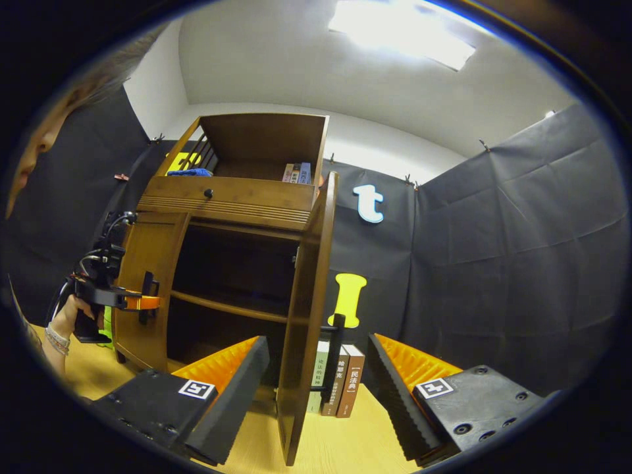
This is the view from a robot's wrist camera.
The surface at (262, 259) and the surface at (414, 384): which is further from the camera?
Answer: surface at (262, 259)
Quick one: the surface at (468, 226) nearer the lens than the surface at (377, 324)? (Y/N)
Answer: Y.
the camera and the surface at (165, 137) more than 2000 millimetres apart? (Y/N)
Answer: N.
Hey, which is nearer the camera, the surface at (403, 183) or the surface at (379, 285)?
Answer: surface at (379, 285)
If you measured straight from the surface at (414, 384) to the surface at (468, 226) with a ruler, what would you get, in millimeters?
Answer: 1027
how far the surface at (262, 259) from the surface at (403, 183)
Measure in millimeters.
Answer: 1146
